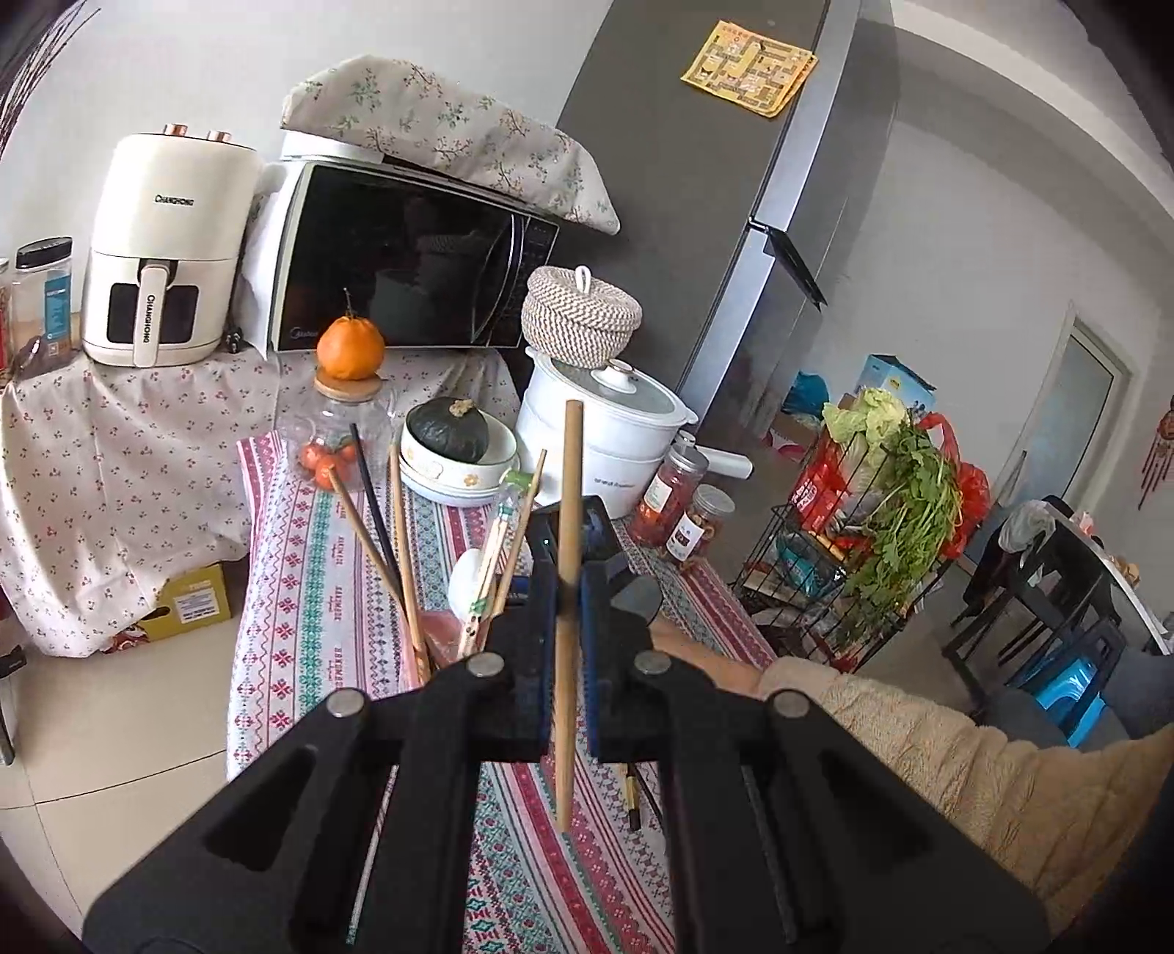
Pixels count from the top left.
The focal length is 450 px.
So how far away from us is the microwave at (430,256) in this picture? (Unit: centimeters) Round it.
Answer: 57 centimeters
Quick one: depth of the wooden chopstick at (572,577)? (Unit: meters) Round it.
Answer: 0.12 meters
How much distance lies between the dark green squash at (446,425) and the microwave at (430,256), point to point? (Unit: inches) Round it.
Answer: 10 inches
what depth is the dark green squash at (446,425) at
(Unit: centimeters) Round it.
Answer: 51 centimeters
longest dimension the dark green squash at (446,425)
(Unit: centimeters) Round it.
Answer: 10 centimeters
